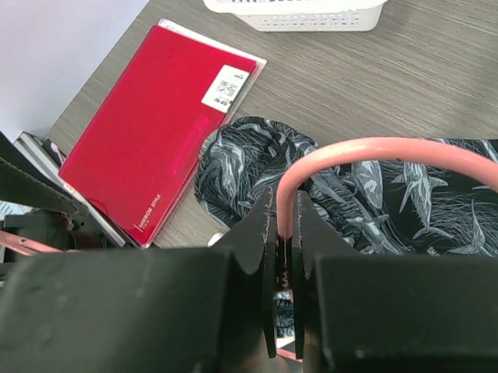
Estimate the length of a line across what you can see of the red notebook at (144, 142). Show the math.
Real size: about 31.9 cm
Edges: (102, 210), (210, 40)
Size in the image = sqrt((210 - 102)^2 + (210 - 40)^2) = 201 px
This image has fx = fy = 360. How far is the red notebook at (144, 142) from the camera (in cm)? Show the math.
Distance from the camera = focal length * real size / size in the image = 360 * 31.9 / 201 = 57.1 cm
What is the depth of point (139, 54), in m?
0.631
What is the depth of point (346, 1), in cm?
41.5
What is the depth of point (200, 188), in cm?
45.7
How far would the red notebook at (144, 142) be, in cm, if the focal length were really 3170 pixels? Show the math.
Distance from the camera = focal length * real size / size in the image = 3170 * 31.9 / 201 = 503.1 cm
